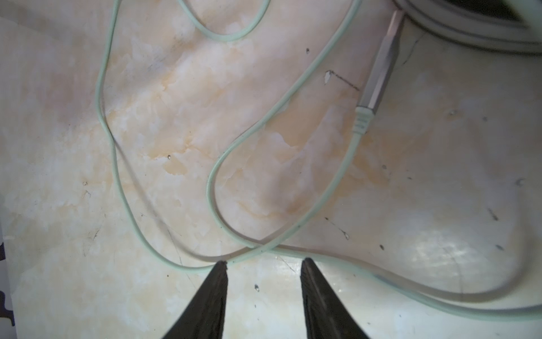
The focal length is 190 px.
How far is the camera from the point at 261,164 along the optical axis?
0.449 ft

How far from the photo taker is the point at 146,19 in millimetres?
180

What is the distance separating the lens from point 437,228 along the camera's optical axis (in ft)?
0.323

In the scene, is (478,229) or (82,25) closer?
(478,229)

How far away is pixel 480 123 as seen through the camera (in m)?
0.091

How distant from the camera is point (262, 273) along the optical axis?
139mm

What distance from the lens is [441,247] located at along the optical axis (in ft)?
0.322

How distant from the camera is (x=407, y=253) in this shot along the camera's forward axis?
0.104m

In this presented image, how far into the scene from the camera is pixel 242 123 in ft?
0.466

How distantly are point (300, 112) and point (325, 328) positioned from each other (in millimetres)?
103

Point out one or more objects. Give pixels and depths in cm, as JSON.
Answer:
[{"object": "plug", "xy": [378, 73], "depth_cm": 10.7}]

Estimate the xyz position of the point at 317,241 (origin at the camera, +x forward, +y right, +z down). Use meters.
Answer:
(0.123, 0.035, 0.049)

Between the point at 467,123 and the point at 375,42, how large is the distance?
0.198 ft

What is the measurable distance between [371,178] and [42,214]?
0.420 m

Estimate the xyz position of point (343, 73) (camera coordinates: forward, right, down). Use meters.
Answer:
(0.114, 0.049, -0.049)

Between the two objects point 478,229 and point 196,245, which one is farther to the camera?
point 196,245

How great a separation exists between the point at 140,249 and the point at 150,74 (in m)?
0.161

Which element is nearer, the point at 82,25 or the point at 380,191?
the point at 380,191
